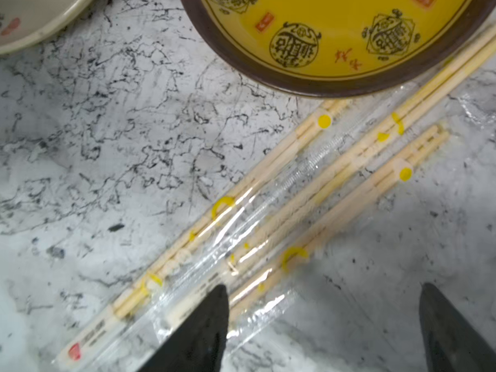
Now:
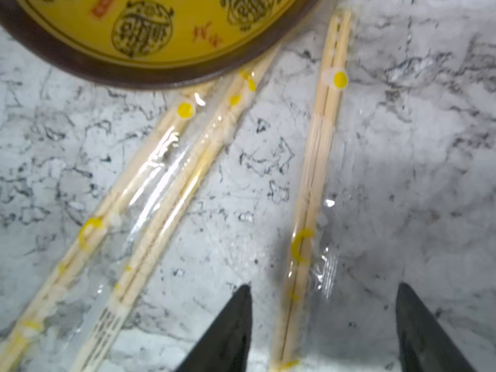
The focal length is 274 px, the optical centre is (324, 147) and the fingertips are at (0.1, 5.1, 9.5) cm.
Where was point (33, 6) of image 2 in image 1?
[215, 14]
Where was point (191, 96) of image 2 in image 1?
[331, 110]
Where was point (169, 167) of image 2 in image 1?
[299, 166]
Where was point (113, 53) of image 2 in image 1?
[268, 60]
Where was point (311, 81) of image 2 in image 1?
[430, 110]
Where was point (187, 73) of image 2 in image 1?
[325, 87]
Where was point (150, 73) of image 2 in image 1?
[297, 82]
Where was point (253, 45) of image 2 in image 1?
[389, 74]
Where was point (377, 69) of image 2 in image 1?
[490, 110]
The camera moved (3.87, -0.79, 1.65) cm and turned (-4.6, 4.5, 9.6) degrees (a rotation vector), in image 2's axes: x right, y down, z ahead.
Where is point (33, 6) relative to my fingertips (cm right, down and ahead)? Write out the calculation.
In image 1: (215, 14)
Lens distortion: small
With the camera's turn undone = (215, 14) rotated by (4.6, -4.5, -9.6) degrees = (159, 4)
Parallax in x = 159 - 33 = 126 px
Pixels from centre = 159 - 324 = -165 px
Depth = (focal length * move right - pixels from centre * move ahead) / parallax = (274 * 3.87 - (-165) * 1.65) / 126 = (1060.38 - (-272.25)) / 126 = 1332.63 / 126 = 10.6 cm
Right of the camera: about -11.3 cm
Down from the camera: about -5.1 cm
From the fingertips = (right, down, depth) - fingertips = (-11.3, -5.1, 10.6) - (0.1, 5.1, 9.5) = (-11.4, -10.2, 1.1) cm
Between the fingers? no
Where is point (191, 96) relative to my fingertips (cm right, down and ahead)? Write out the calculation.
In image 1: (331, 110)
Lens distortion: small
With the camera's turn undone = (331, 110) rotated by (4.6, -4.5, -9.6) degrees = (301, 88)
Parallax in x = 301 - 191 = 110 px
Pixels from centre = 301 - 324 = -23 px
Depth = (focal length * move right - pixels from centre * move ahead) / parallax = (274 * 3.87 - (-23) * 1.65) / 110 = (1060.38 - (-37.95)) / 110 = 1098.33 / 110 = 10.0 cm
Right of the camera: about -4.9 cm
Down from the camera: about -1.7 cm
From the fingertips = (right, down, depth) - fingertips = (-4.9, -1.7, 10.0) - (0.1, 5.1, 9.5) = (-5.0, -6.8, 0.5) cm
Between the fingers? no
